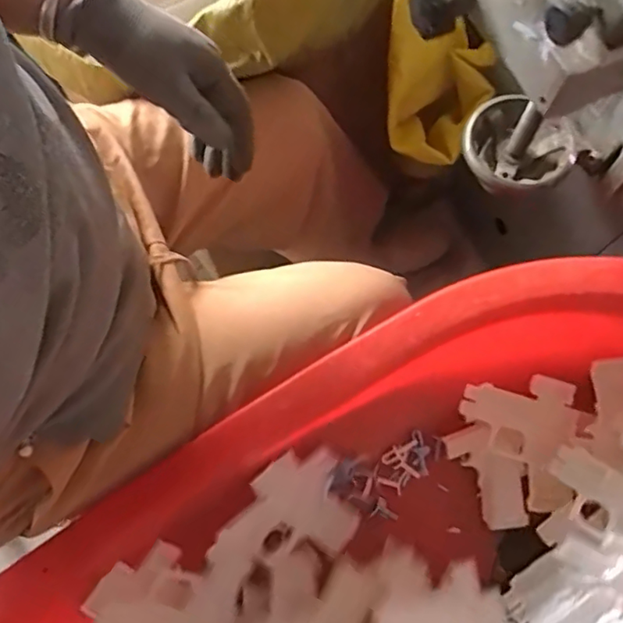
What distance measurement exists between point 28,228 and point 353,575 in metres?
0.442

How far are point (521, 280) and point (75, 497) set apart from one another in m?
0.393

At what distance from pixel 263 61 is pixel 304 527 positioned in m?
0.473

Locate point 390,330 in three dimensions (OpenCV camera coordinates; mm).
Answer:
(67, 16, 478)

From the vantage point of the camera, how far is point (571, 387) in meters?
0.574

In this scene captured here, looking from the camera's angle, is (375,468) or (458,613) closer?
(458,613)

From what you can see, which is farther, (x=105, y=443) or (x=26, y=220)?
(x=105, y=443)

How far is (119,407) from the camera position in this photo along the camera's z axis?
1.458 ft

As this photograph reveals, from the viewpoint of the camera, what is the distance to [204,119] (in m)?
0.392

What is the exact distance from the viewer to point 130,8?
37.3 centimetres

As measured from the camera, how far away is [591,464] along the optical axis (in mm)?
547

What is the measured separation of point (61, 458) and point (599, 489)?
1.589 ft

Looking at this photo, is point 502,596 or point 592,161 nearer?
point 502,596

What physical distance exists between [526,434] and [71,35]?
0.523 meters

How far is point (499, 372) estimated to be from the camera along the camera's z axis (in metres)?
0.558

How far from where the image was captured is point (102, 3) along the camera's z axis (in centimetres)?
36.6

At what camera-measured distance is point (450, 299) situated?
47.4cm

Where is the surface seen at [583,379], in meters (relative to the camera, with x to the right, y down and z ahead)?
(0.273, 0.069, 0.566)

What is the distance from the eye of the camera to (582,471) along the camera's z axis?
0.548 m

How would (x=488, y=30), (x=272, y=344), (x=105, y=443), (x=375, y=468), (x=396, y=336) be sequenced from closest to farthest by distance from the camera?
1. (x=488, y=30)
2. (x=105, y=443)
3. (x=396, y=336)
4. (x=272, y=344)
5. (x=375, y=468)

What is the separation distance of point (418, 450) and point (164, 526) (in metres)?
0.266

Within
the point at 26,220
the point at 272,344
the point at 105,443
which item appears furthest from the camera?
the point at 272,344

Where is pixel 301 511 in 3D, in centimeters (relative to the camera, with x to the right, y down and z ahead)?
(-1.0, 19.5, 54.9)
